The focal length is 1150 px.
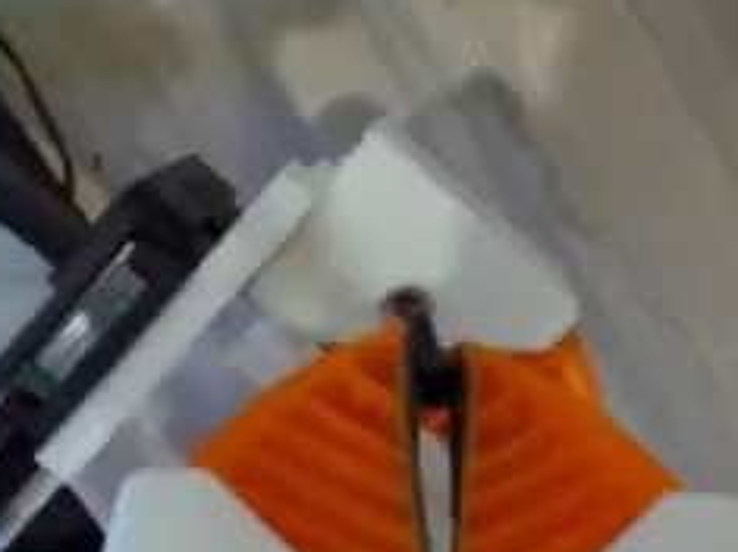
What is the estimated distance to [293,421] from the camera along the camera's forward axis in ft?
0.562

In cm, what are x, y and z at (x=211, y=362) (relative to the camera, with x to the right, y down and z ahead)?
(-5.6, 3.1, 41.8)

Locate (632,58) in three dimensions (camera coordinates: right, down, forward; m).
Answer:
(0.084, -0.069, 0.362)

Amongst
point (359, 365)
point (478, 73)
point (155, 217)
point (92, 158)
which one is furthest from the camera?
point (92, 158)

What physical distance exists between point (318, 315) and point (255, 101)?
18.5 cm

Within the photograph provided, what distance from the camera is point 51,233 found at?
218mm

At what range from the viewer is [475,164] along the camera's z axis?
381mm

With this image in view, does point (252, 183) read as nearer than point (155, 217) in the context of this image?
No

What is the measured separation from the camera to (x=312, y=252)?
0.705ft

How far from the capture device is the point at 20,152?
0.404 metres

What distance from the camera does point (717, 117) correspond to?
0.362 meters

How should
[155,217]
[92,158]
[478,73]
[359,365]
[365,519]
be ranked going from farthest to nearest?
[92,158] → [478,73] → [155,217] → [359,365] → [365,519]

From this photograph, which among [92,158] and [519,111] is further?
[92,158]

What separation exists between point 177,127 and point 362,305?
197 millimetres

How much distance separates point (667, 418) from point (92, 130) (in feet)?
0.728

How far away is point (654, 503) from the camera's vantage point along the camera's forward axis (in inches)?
6.26

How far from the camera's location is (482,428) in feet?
0.566

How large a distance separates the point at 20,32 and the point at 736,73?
0.777ft

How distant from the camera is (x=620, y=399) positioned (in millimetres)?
394

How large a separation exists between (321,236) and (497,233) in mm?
33

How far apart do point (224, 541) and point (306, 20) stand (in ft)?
0.849

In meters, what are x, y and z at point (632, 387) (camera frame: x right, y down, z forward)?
(0.091, 0.039, 0.391)

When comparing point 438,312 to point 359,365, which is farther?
point 438,312
